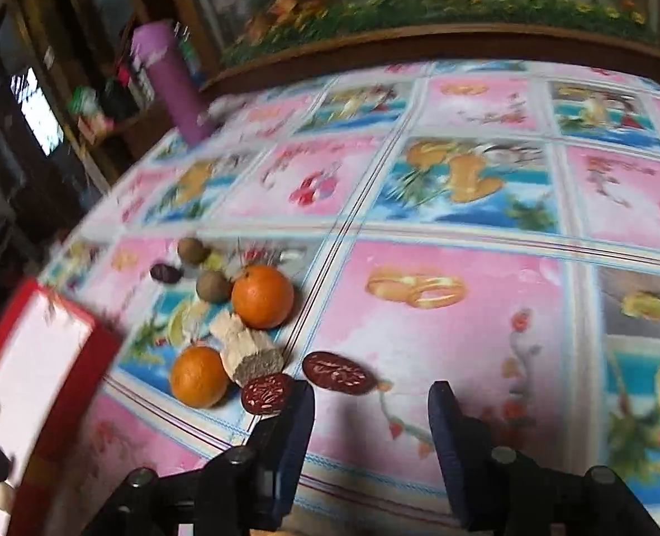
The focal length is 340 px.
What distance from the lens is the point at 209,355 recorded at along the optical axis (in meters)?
0.156

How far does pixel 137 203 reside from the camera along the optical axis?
0.407 metres

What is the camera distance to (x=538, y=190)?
0.203 metres

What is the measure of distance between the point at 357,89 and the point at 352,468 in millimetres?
440

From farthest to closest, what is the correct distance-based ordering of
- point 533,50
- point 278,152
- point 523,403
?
point 533,50, point 278,152, point 523,403

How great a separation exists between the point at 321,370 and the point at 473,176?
0.178 meters

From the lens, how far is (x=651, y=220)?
0.505 ft

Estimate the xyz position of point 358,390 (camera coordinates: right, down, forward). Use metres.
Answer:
(0.012, 0.052, 0.141)

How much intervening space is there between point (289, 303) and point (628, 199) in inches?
9.50

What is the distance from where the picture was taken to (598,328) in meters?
0.125

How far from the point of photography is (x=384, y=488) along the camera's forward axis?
4.43 inches

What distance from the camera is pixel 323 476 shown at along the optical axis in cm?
12.3

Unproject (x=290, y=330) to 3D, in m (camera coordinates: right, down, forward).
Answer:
(-0.022, 0.033, 0.182)

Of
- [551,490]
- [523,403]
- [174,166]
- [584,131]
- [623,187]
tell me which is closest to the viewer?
[551,490]

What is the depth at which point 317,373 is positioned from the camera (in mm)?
146

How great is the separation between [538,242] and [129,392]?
269 mm

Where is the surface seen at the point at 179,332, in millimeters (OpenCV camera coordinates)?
(-101, 40, 209)

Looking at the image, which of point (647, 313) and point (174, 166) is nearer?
point (647, 313)

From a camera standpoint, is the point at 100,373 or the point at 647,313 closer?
the point at 647,313

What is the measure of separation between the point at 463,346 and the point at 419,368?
2.3 centimetres

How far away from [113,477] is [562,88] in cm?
53.3

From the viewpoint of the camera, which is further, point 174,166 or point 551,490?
point 174,166

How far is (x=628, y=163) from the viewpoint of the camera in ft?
0.650
